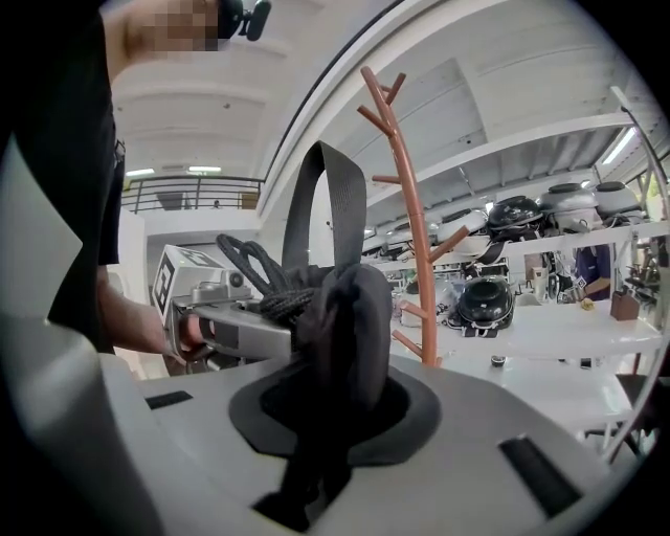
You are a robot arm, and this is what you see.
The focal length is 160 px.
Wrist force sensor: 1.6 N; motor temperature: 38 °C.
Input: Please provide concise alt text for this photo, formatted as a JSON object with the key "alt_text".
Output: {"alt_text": "Fisheye view of a bright indoor space with a looped black strap in the foreground, a brown branched stand behind it, and cluttered white shelves on the right."}
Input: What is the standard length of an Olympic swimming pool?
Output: An Olympic swimming pool is 50 metres long.
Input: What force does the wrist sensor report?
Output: 1.6 N
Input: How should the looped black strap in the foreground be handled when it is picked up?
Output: Grasp the loop securely and lift slowly.
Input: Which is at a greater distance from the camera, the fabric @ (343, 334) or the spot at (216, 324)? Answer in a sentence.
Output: Of the pair the fabric @ (343, 334) and the spot at (216, 324), the one farther out is the spot at (216, 324).
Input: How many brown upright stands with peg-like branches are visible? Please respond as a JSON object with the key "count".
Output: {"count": 1}
